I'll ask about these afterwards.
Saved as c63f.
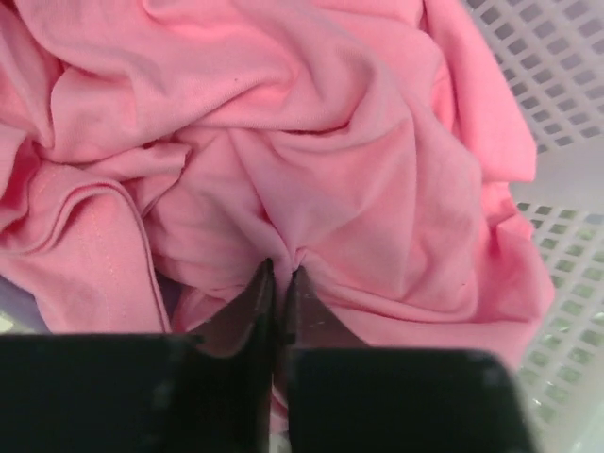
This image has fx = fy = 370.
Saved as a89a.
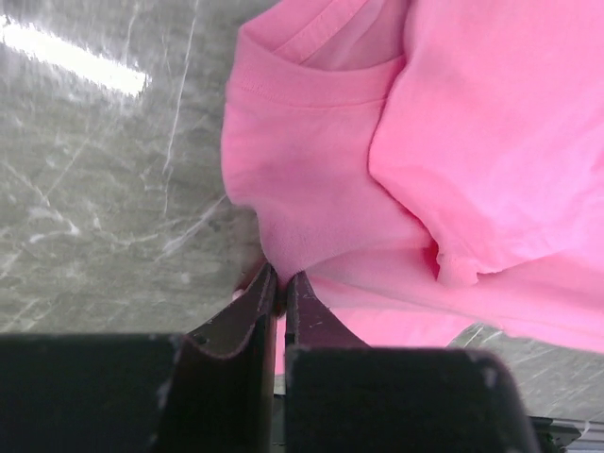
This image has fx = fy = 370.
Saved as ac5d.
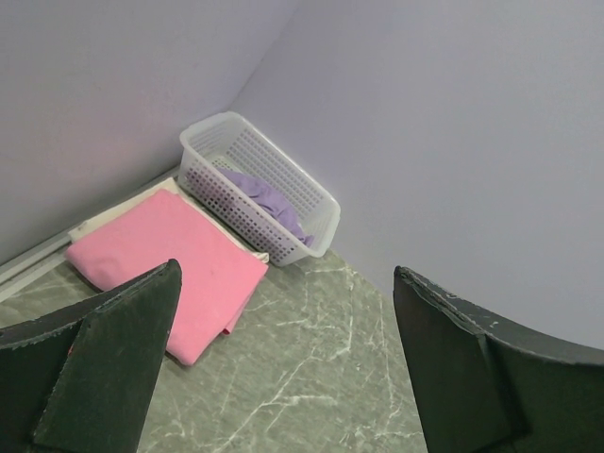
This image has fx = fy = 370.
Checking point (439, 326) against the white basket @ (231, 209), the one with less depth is point (439, 326).
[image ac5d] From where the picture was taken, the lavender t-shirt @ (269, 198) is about 0.778 m away.
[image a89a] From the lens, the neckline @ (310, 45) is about 0.153 m away.
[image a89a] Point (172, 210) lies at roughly 0.195 m from the camera.
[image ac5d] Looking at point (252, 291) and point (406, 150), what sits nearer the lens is point (252, 291).
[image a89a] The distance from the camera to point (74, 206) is 0.181 m.
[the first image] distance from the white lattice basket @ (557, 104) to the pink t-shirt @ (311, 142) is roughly 0.145 m
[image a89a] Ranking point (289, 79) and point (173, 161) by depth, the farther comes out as point (173, 161).
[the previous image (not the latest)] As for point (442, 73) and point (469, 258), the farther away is point (469, 258).
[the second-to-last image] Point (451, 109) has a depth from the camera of 0.171 m.
